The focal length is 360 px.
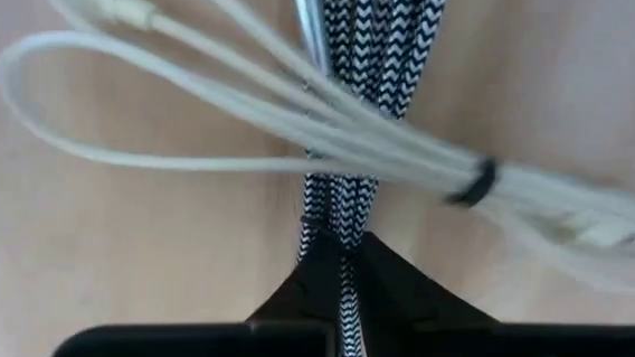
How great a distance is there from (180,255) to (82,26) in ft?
0.23

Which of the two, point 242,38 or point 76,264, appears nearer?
point 242,38

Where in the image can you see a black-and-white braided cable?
[369,44]

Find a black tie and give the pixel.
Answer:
[476, 184]

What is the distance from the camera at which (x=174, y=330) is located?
0.115ft

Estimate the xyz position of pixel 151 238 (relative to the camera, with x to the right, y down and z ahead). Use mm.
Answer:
(-54, 20, 115)

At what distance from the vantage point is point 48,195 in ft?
0.36

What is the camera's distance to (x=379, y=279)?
0.245 ft

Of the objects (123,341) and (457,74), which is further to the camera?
(457,74)

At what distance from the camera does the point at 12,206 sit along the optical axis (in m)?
0.11

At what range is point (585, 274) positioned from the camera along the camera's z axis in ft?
0.38

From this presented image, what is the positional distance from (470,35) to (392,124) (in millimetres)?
27

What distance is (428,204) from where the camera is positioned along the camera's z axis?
0.352 feet

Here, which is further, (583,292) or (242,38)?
(583,292)

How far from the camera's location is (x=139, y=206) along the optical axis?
0.11 metres

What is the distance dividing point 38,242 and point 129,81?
69 millimetres

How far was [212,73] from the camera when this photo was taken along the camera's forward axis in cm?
9.1

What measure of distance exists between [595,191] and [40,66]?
0.500 ft

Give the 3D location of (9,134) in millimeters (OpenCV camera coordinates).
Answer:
(-87, -12, 99)
